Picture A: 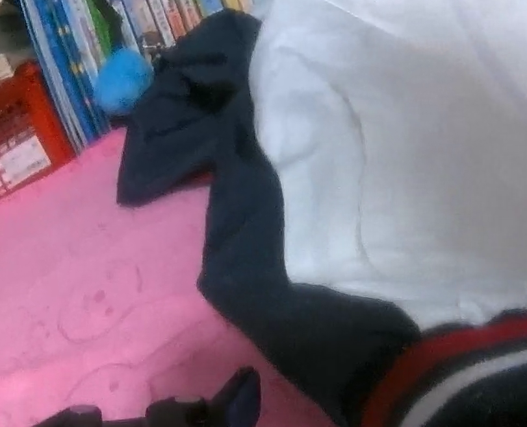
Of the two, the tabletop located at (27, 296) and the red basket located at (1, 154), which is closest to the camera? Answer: the tabletop
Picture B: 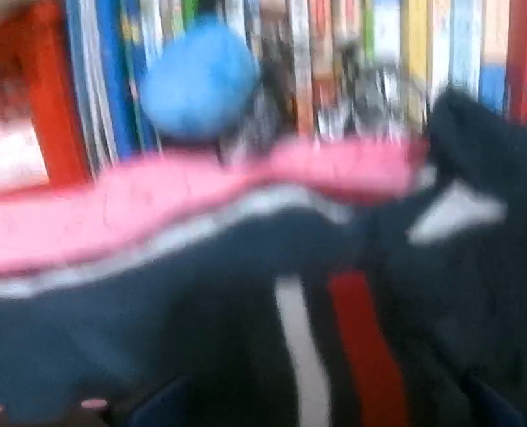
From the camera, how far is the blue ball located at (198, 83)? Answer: around 28.0 centimeters
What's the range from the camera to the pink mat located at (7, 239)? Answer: around 28.3 centimeters
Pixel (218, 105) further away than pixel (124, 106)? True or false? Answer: false
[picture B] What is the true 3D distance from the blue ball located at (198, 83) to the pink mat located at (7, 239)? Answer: around 15.5 centimeters
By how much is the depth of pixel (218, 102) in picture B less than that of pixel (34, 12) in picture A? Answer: 21.3 centimeters
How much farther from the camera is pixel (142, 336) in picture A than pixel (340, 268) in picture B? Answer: 6.8 centimeters
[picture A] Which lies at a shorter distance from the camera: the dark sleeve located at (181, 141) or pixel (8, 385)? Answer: pixel (8, 385)
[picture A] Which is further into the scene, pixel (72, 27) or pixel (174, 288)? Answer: pixel (72, 27)
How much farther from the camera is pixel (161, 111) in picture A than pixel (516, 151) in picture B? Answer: 9.5 centimeters
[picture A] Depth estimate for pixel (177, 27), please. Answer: around 59.6 centimeters
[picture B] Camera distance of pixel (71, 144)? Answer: around 32.1 centimeters
